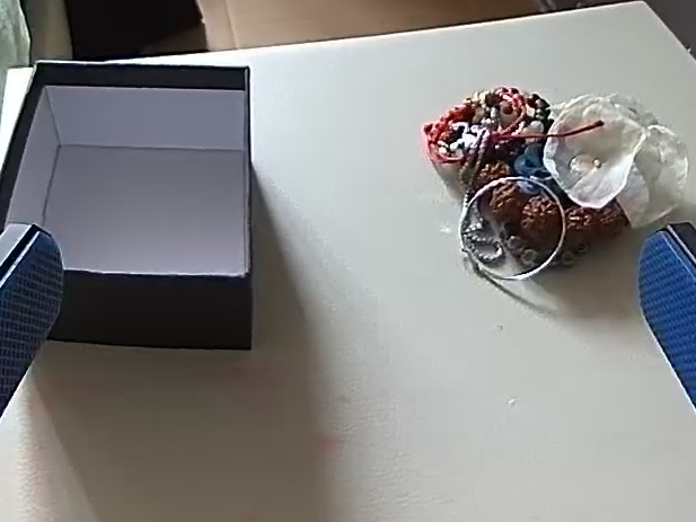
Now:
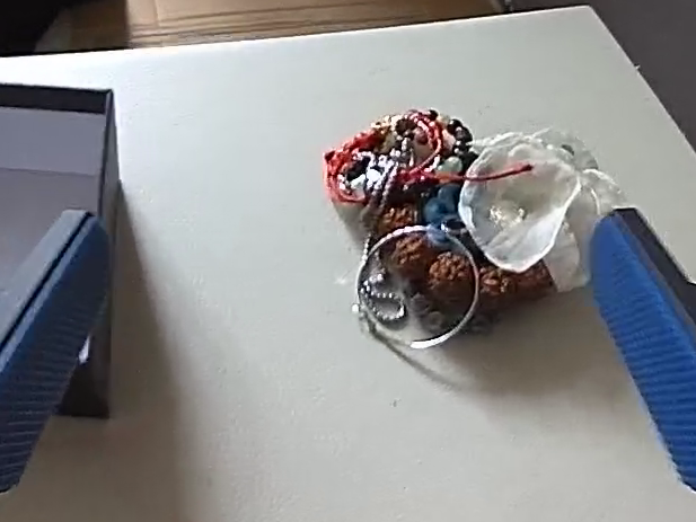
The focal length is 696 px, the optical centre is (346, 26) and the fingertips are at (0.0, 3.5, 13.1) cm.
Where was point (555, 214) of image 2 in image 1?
[625, 161]
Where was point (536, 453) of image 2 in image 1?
[624, 369]
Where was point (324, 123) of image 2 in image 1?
[419, 102]
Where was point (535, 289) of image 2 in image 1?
[612, 225]
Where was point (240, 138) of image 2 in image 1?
[349, 116]
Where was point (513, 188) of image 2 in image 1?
[588, 143]
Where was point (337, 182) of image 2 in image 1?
[438, 147]
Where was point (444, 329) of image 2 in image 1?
[536, 263]
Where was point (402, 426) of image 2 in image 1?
[505, 348]
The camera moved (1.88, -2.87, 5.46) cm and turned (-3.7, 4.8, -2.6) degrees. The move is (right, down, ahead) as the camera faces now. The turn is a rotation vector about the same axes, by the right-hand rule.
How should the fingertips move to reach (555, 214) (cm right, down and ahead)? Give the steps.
Same point in image 1: (625, 161)
Lens distortion: noticeable, but triangulation still works here
Without the rotation = (625, 161) rotated by (3.7, -4.8, 2.6) degrees = (552, 122)
Parallax in y = 122 − 214 = -92 px
Pixels from centre = 122 − 26 = 96 px
Depth = (focal length × move down − pixels from centre × move ahead) ÷ parallax = (696 × (-2.87) − 96 × 5.46) ÷ (-92) = (-1997.52 − 524.16) ÷ (-92) = -2521.68 ÷ (-92) = 27.4 cm
Right of the camera ≈ 8.7 cm
Down from the camera ≈ 7.9 cm
Offset = (right, down, depth) − fingertips = (8.7, 7.9, 27.4) − (0.0, 3.5, 13.1) = (8.7, 4.4, 14.3) cm
Between the fingers? no
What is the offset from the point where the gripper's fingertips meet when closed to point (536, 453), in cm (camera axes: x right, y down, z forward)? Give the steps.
Same point in image 1: (624, 369)
Lens distortion: too large to triangulate
Depth ≈ 23.0 cm
Right of the camera ≈ 7.5 cm
Down from the camera ≈ 16.9 cm
Offset = (right, down, depth) − fingertips = (7.5, 16.9, 23.0) − (0.0, 3.5, 13.1) = (7.5, 13.4, 9.9) cm
Between the fingers? no
